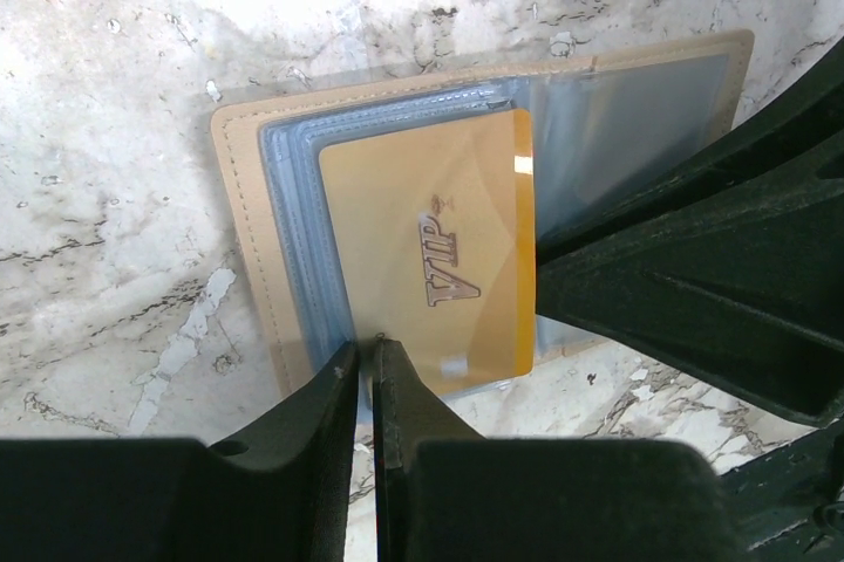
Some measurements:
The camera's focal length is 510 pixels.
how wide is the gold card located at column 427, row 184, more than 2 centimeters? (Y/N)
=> Y
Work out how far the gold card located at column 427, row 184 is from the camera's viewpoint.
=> 13.7 centimeters
